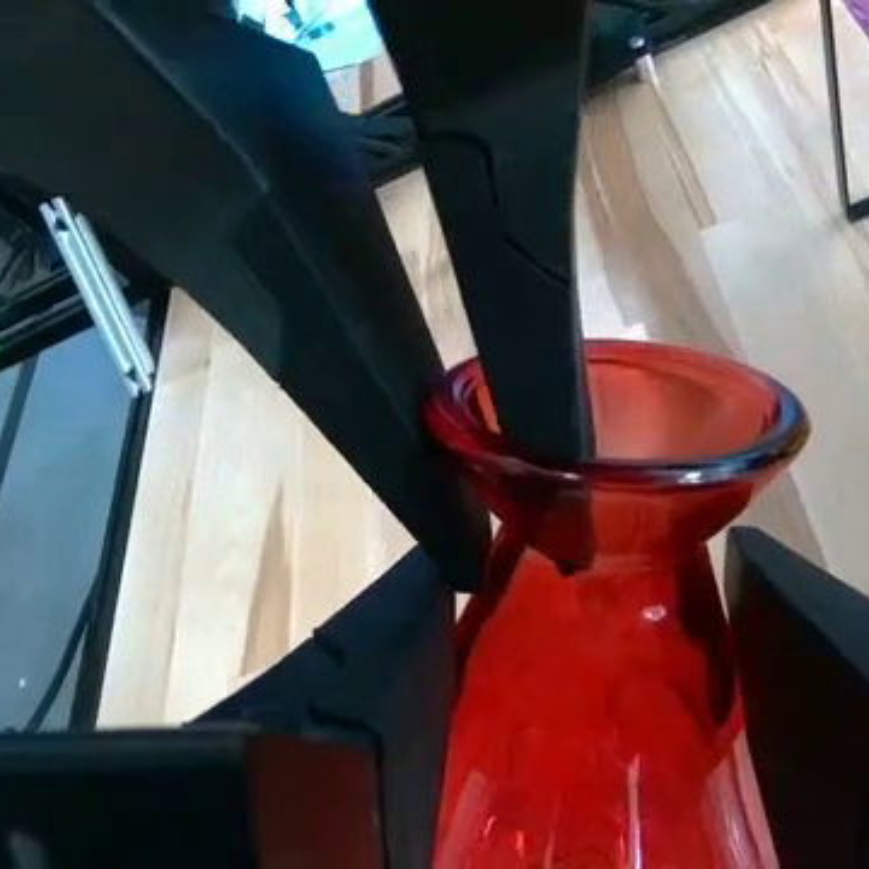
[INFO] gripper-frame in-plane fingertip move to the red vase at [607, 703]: 0.1 cm right; 0.6 cm down
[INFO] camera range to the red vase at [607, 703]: 9.2 cm
